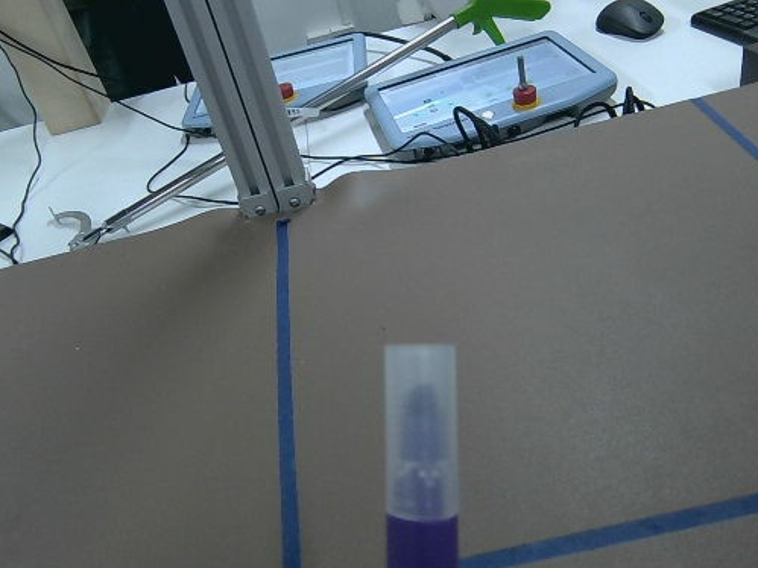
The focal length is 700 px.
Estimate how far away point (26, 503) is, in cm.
44.1
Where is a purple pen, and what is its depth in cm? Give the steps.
Pixel: (421, 400)
Edge pixels: (386, 482), (457, 481)
Apparent size = sqrt((457 - 386)^2 + (482 - 481)^2) = 71 px
Real size ≈ 1.4 cm
Depth = focal length * real size / apparent size = 700 * 1.4 / 71 = 13.8 cm
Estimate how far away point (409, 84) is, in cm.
100.5
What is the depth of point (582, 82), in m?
0.883
